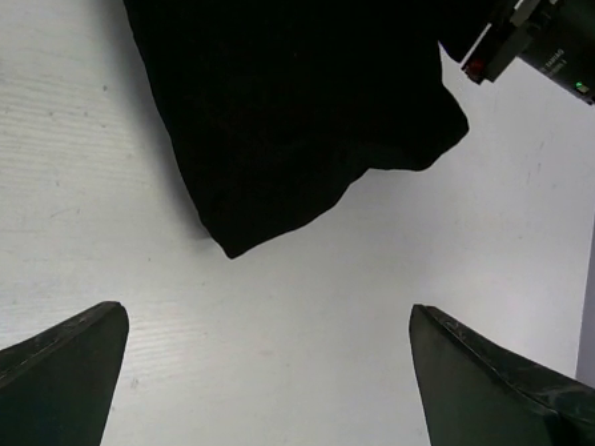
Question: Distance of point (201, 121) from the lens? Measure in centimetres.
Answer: The estimated depth of point (201, 121) from the camera is 32.6 cm.

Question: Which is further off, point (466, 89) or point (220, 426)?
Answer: Between point (220, 426) and point (466, 89), the one that lies farther from the camera is point (466, 89).

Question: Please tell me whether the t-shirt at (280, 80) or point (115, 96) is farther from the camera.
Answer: Checking the t-shirt at (280, 80) against point (115, 96), the farther from the camera turns out to be the t-shirt at (280, 80).

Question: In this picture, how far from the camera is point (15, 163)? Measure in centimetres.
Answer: Relative to the camera, point (15, 163) sits at a depth of 27.4 cm.

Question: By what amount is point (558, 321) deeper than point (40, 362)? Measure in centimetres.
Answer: Compared with point (40, 362), point (558, 321) is farther from the lens by 58.8 cm.

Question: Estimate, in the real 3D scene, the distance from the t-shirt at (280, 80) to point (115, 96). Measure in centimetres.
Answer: As the crow flies, the t-shirt at (280, 80) to point (115, 96) is 10.8 cm.

